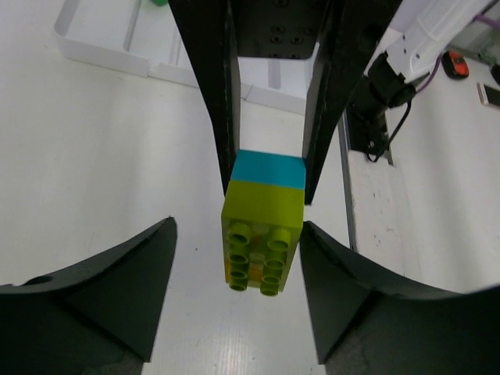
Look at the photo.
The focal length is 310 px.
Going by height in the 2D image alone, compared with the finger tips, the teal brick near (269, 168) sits higher.
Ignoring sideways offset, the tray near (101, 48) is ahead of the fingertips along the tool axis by 35.9cm.
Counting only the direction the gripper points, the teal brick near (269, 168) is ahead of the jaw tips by 1.0cm.
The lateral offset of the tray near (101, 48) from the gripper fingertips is 21.5cm to the left.
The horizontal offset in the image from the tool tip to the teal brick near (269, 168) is 1.5cm to the right.
